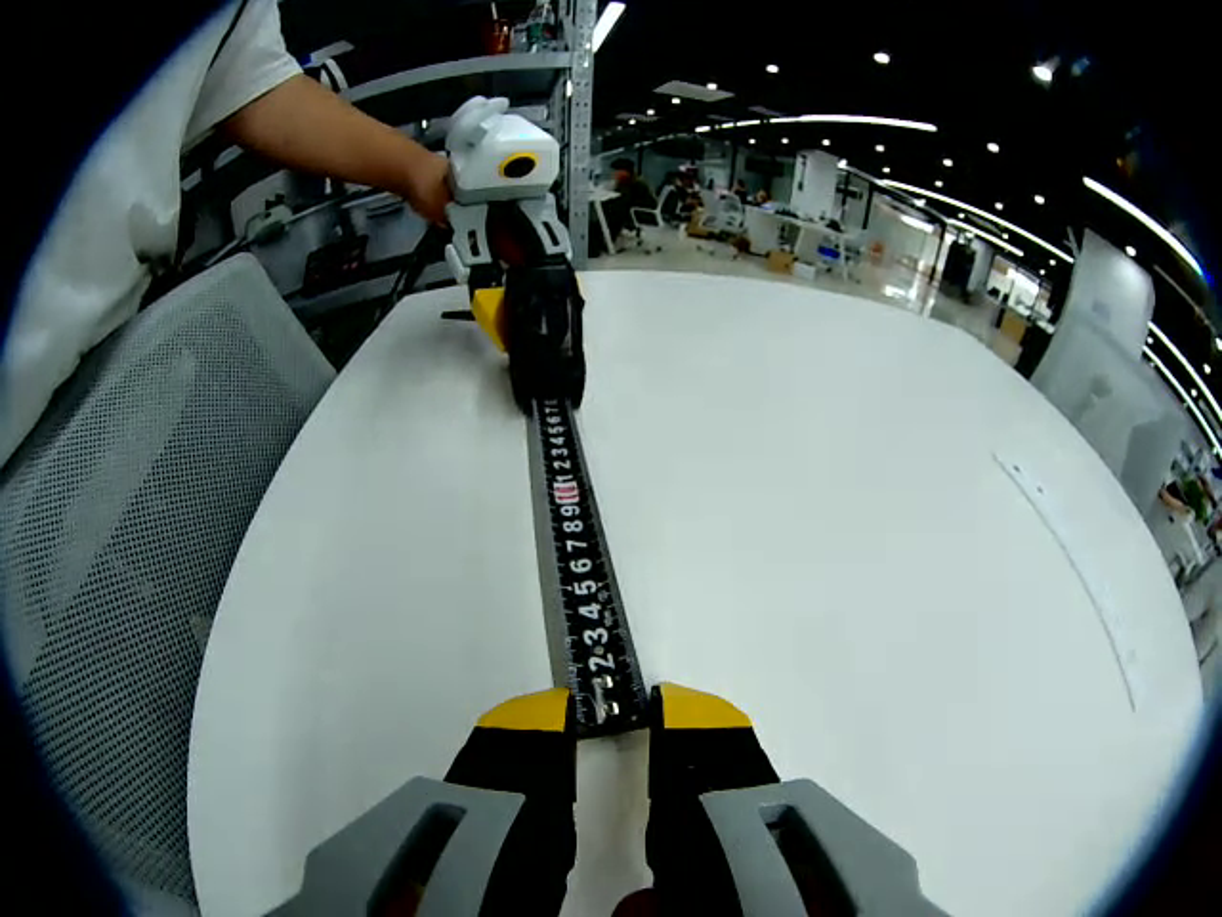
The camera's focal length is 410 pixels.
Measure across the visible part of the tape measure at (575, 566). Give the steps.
Physical size ≈ 2.8 cm
Edges: (541, 576), (609, 558)
Apparent size = √((609 - 541)² + (576 - 558)²) = 70 px
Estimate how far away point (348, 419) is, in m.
0.254
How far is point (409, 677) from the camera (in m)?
0.120
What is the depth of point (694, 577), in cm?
16.2
